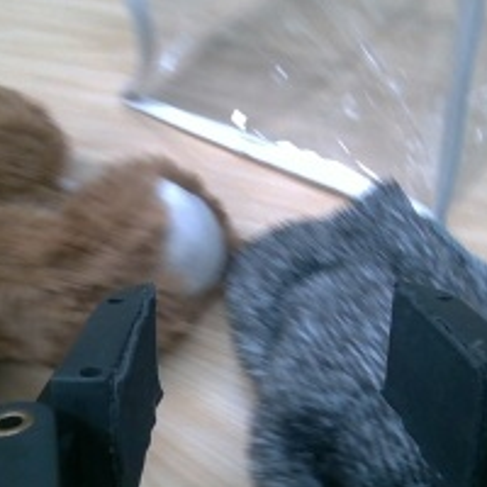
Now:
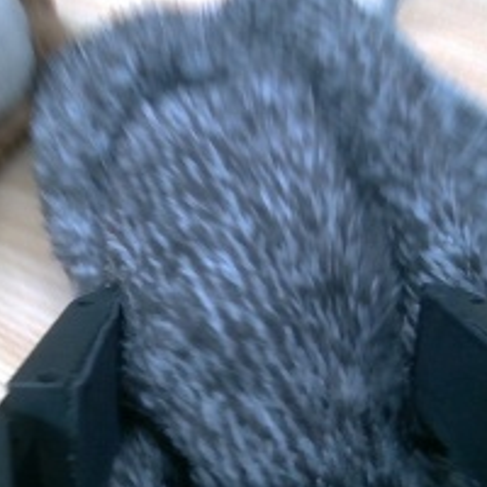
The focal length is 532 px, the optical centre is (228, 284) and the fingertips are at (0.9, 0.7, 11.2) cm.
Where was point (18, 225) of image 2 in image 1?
[214, 350]
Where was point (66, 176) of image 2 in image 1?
[248, 320]
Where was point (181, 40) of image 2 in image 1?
[315, 243]
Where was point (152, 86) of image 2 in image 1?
[299, 269]
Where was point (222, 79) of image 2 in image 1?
[341, 265]
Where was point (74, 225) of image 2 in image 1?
[252, 347]
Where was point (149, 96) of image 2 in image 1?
[298, 275]
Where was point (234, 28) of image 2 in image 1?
[346, 234]
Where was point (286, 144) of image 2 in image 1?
[379, 303]
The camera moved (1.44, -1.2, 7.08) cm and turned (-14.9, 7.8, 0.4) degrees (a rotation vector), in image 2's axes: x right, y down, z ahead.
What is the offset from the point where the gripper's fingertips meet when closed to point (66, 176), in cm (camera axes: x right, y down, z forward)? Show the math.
Match in image 1: (248, 320)
Lens distortion: small
With the camera's turn undone = (248, 320) rotated by (14.9, -7.8, -0.4) degrees = (174, 180)
Shift in x = 174 - 66 = 108 px
Pixels from centre = 174 - 228 = -54 px
Depth = (focal length * move right - pixels from centre * move ahead) / shift = (532 * 1.44 - (-54) * 7.08) / 108 = (766.08 - (-382.32)) / 108 = 1148.4 / 108 = 10.6 cm
Right of the camera = (x - centre x) * depth / focal length = (66 - 228) * 10.6 / 532 = -3.2 cm
Down from the camera = (y - centre y) * depth / focal length = (176 - 284) * 10.6 / 532 = -2.2 cm
From the fingertips = (right, down, depth) - fingertips = (-3.2, -2.2, 10.6) - (0.9, 0.7, 11.2) = (-4.1, -2.9, -0.6) cm
If I closed now, would that point be between the fingertips? no
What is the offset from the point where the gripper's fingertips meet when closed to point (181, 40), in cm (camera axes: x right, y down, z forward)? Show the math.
Match in image 1: (315, 243)
Lens distortion: small
With the camera's turn undone = (315, 243) rotated by (14.9, -7.8, -0.4) degrees = (243, 99)
Shift in x = 243 - 181 = 62 px
Pixels from centre = 243 - 228 = 15 px
Depth = (focal length * move right - pixels from centre * move ahead) / shift = (532 * 1.44 - 15 * 7.08) / 62 = (766.08 - 106.2) / 62 = 659.88 / 62 = 10.6 cm
Right of the camera = (x - centre x) * depth / focal length = (181 - 228) * 10.6 / 532 = -0.9 cm
Down from the camera = (y - centre y) * depth / focal length = (40 - 284) * 10.6 / 532 = -4.9 cm
From the fingertips = (right, down, depth) - fingertips = (-0.9, -4.9, 10.6) - (0.9, 0.7, 11.2) = (-1.8, -5.6, -0.6) cm
If I closed now, would that point be between the fingertips? no
